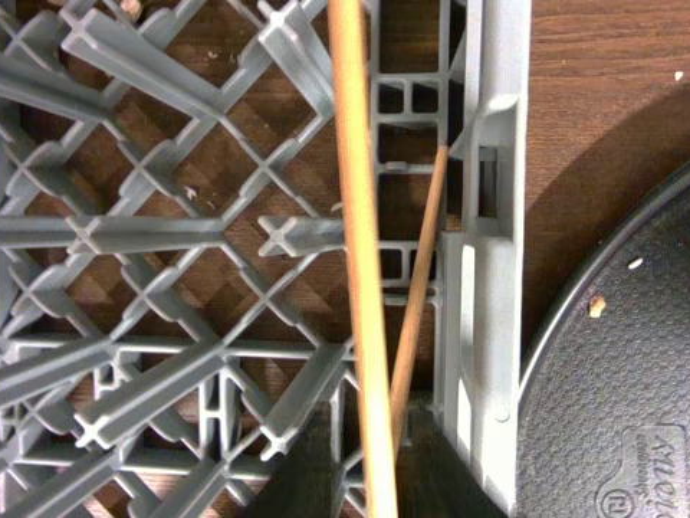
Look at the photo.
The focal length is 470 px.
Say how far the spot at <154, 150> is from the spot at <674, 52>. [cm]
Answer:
The distance is about 21.9 centimeters.
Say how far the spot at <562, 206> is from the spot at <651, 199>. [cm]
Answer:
The distance is about 3.3 centimeters.
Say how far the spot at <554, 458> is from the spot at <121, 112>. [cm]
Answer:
The distance is about 24.5 centimeters.
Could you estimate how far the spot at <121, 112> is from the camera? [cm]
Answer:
I'd say 21.5 centimeters.
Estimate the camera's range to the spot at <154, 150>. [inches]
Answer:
I'd estimate 7.8 inches.
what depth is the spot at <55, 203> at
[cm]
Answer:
Roughly 22.3 centimeters from the viewpoint.
